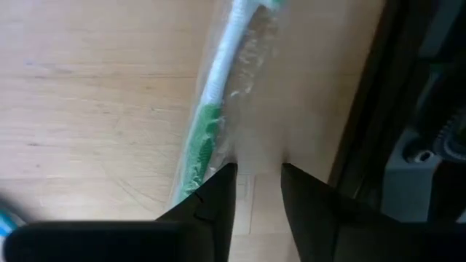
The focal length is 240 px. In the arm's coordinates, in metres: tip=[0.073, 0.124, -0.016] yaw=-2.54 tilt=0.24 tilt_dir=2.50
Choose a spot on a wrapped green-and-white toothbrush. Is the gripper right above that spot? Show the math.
Wrapped green-and-white toothbrush: pixel (211, 108)
Spot straight below the gripper: (256, 172)
Error right in the picture ≈ -0.020 m
Error up in the picture ≈ 0.037 m
Picture right, in the arm's axes = (cos(yaw), sin(yaw)) = (cos(-2.54), sin(-2.54)) = (-0.824, -0.566)
Picture up, in the arm's axes = (-sin(yaw), cos(yaw)) = (0.566, -0.824)
Move = error right × picture right + error up × picture up = -0.020 × (-0.824, -0.566) + 0.037 × (0.566, -0.824) = (0.037, -0.019) m
Target = tip + move = (0.073, 0.124) + (0.037, -0.019) = (0.110, 0.105) m
Distance to move = √(0.037² + (-0.019)²) = 0.042 m
Lined up (within 0.02 m)? 0.042 ≥ 0.02, so no
